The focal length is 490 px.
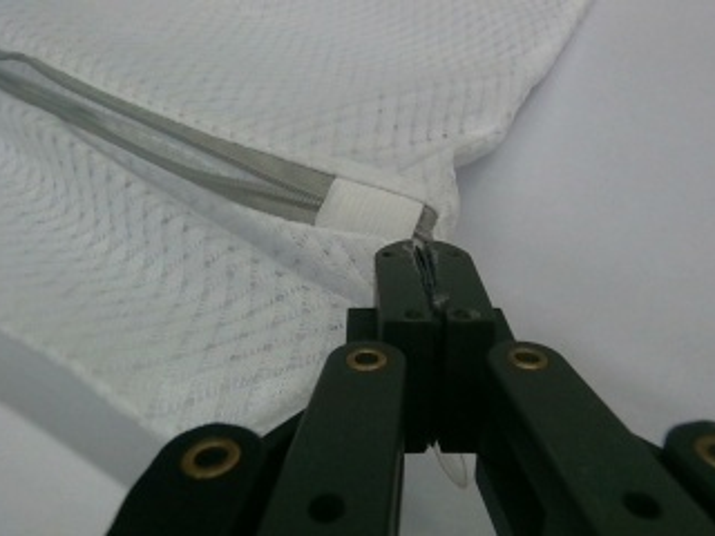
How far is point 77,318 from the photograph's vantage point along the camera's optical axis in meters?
0.145

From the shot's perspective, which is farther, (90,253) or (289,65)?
(289,65)

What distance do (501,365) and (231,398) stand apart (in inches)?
2.93

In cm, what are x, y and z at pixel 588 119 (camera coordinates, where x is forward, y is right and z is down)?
(18.7, 9.2, -5.9)

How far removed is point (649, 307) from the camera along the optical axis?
140mm

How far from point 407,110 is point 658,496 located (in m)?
0.162

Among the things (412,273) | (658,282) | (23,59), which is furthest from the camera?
(23,59)

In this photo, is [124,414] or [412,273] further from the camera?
[124,414]

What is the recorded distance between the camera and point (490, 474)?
73 mm

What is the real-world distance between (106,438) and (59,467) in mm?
25

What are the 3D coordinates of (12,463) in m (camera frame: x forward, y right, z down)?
(0.132, -0.090, 0.051)

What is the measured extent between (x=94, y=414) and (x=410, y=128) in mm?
133

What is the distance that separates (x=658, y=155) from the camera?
0.174 m

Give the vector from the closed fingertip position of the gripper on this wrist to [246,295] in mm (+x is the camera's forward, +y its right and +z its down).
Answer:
(32, -48, 0)

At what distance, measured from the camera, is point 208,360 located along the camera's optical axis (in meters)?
0.131

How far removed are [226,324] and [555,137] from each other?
138 millimetres

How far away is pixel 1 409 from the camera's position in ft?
0.461

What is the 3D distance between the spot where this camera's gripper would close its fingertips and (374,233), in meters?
0.039

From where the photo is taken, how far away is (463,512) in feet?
0.380

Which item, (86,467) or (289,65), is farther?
(289,65)

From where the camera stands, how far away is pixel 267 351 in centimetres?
13.0

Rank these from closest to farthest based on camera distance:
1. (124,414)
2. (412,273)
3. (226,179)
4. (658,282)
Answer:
(412,273)
(124,414)
(658,282)
(226,179)

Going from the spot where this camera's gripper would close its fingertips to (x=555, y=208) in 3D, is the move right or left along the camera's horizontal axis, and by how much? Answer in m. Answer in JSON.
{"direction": "right", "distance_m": 0.052}

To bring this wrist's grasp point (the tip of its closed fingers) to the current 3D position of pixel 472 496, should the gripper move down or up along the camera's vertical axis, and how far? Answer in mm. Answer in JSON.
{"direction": "down", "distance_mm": 47}

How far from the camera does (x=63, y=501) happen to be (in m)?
0.125

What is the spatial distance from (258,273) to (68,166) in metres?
0.091

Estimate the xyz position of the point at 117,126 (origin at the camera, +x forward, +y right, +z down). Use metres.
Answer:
(0.188, -0.090, -0.053)
